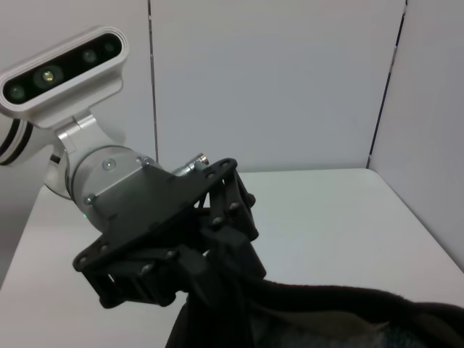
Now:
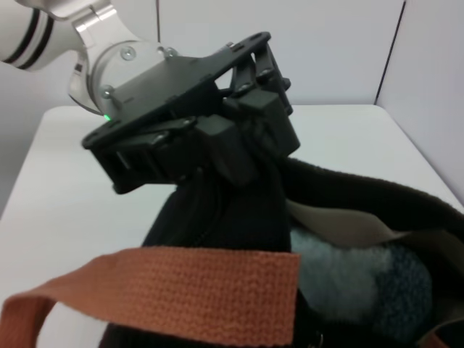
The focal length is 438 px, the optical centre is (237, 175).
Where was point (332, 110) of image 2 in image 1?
[325, 176]
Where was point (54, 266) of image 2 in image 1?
out of view
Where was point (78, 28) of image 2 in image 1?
[60, 136]
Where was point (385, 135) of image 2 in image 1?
[379, 201]
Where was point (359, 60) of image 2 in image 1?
[348, 126]
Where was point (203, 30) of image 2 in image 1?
[194, 105]
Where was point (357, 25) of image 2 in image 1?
[343, 94]
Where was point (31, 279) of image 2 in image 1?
out of view
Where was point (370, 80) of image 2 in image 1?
[360, 145]
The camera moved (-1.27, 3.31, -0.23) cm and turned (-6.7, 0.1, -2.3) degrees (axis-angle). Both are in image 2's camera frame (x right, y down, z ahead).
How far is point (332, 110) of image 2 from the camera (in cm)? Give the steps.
In image 1: (325, 176)
Lens distortion: small
Corrected for the turn = (325, 176) rotated by (6.7, -0.1, 2.3) degrees = (326, 128)
Parallax in y = 128 - 110 = 18 px
Pixels from centre = 128 - 175 = -47 px
Depth = (focal length * move down - pixels from centre * move ahead) / parallax = (438 * 3.31 - (-47) * (-0.23)) / 18 = (1449.78 - 10.81) / 18 = 1438.97 / 18 = 79.9 cm
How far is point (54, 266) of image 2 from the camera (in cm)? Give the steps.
In image 1: out of view, so can't triangulate
Depth ~ 49.8 cm
